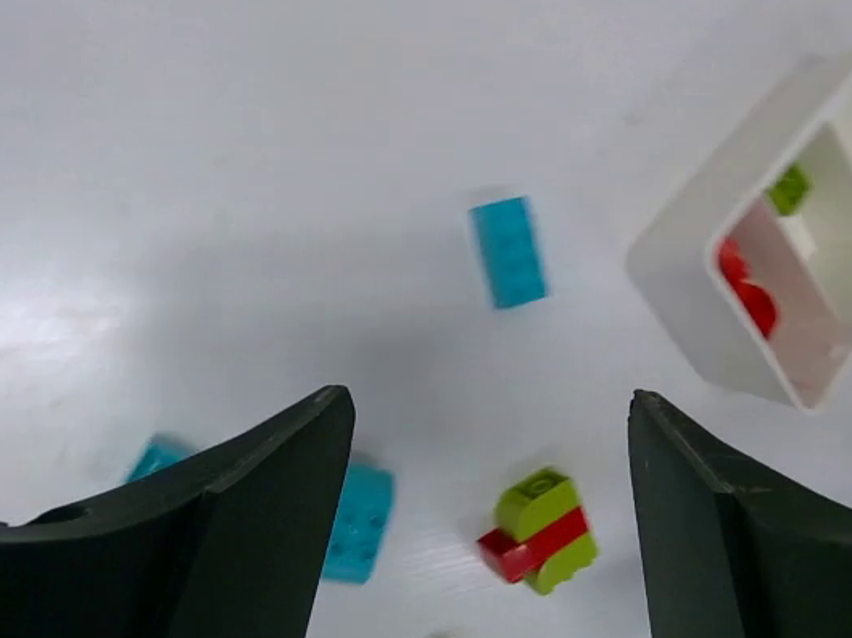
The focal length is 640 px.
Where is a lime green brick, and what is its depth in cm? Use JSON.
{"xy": [540, 500], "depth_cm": 38.1}
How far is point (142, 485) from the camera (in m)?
0.088
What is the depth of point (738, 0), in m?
0.486
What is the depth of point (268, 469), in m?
0.100
